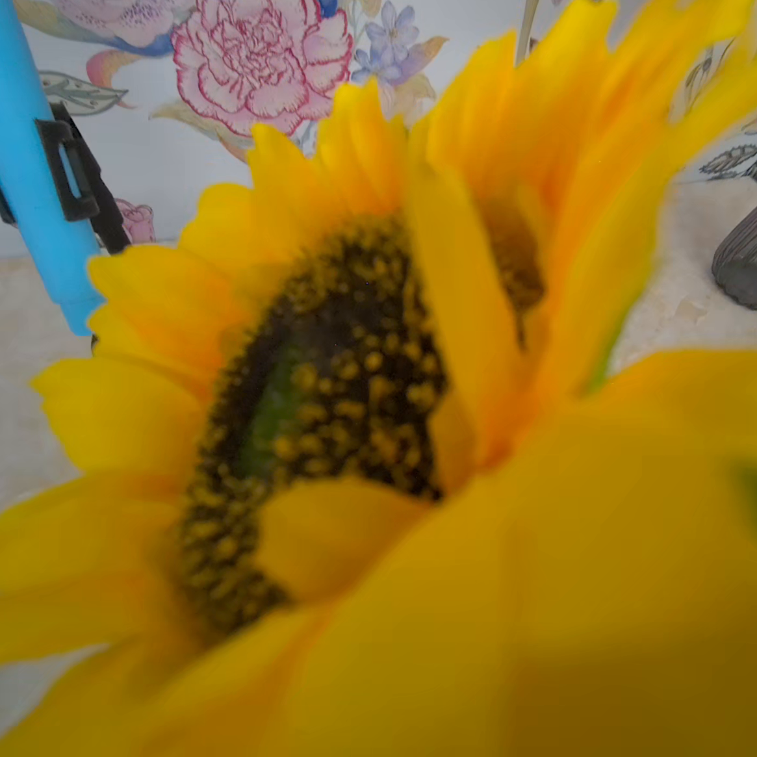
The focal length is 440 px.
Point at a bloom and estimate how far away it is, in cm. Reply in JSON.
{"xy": [262, 56], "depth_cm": 39.4}
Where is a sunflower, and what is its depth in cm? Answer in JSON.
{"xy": [423, 615], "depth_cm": 6.0}
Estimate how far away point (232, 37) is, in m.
0.377
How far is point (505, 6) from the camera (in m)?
0.425
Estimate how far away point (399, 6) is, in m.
0.398
